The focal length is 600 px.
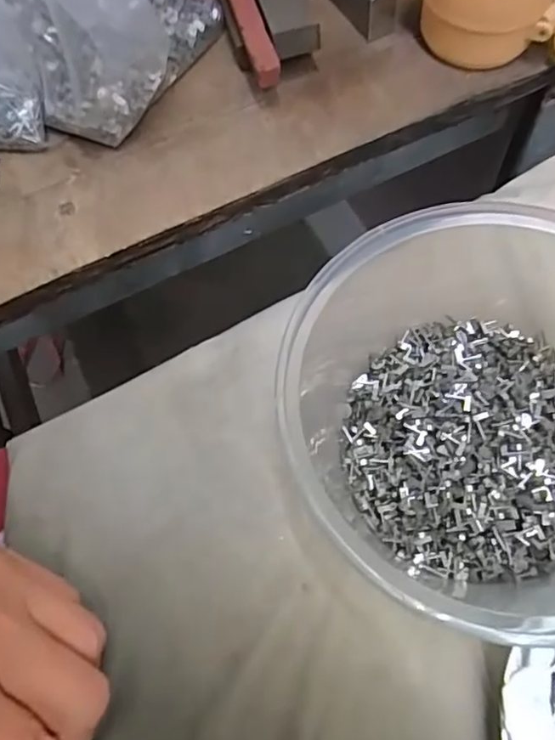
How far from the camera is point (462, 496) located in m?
0.226

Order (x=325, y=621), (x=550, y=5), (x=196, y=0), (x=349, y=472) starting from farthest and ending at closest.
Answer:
(x=196, y=0), (x=550, y=5), (x=349, y=472), (x=325, y=621)

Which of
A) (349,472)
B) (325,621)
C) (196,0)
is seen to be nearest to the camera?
(325,621)

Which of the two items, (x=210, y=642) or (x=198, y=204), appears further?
(x=198, y=204)

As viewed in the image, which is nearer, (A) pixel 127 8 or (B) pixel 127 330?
(A) pixel 127 8

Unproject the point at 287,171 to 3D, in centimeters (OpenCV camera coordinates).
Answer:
(0.5, -9.5, 28.1)

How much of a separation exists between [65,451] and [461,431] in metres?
0.169

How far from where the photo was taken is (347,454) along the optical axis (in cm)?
24.7

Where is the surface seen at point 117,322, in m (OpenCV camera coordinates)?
(-0.089, -0.027, 0.339)

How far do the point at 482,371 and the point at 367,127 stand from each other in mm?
136

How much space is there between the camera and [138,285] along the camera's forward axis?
332mm

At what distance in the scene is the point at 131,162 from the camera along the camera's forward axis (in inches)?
11.54

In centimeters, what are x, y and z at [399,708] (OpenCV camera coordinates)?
(4.2, 11.6, 21.2)

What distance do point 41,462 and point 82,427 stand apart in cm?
2.2

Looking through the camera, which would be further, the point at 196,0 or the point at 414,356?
the point at 196,0

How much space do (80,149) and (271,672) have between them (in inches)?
9.82

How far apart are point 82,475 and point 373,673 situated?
0.139 meters

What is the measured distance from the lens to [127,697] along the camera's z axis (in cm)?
22.4

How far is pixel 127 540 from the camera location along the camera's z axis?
24.5 centimetres

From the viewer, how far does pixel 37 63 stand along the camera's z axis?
280 millimetres

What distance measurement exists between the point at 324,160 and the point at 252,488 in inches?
6.19

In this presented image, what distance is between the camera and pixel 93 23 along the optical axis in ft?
0.838

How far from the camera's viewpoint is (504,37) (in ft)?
0.905
